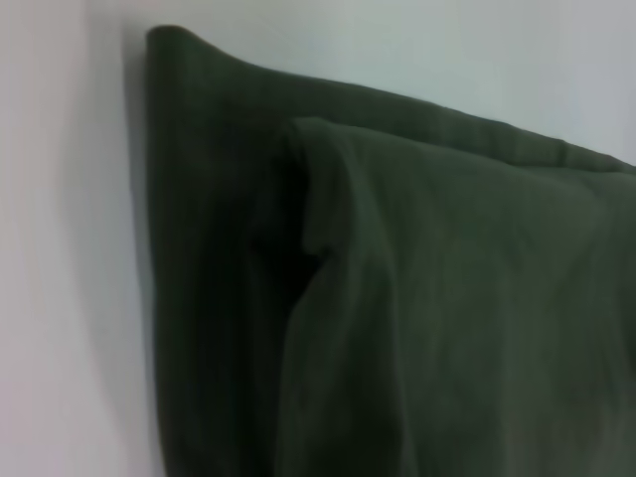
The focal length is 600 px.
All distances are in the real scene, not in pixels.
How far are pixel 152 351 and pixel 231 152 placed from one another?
5.7 centimetres

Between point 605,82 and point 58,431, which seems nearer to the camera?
point 58,431

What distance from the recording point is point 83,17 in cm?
14.5

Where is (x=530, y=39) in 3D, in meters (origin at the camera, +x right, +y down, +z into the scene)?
(0.118, -0.109, 0.329)

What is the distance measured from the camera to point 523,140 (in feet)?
0.992

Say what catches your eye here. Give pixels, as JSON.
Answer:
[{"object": "shirt", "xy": [397, 299]}]

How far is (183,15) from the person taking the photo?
165mm

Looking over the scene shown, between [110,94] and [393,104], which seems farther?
[393,104]

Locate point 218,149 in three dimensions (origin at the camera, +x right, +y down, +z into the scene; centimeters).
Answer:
(-2.5, -2.5, 16.4)

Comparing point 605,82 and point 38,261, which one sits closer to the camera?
point 38,261

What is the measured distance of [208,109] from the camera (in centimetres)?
16.3

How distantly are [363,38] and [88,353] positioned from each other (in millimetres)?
148

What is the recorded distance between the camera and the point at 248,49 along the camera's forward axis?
0.596 ft

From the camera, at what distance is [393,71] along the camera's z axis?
0.234m

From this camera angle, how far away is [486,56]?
0.290 m

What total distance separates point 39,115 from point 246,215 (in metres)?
0.058

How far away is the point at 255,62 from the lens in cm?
18.3
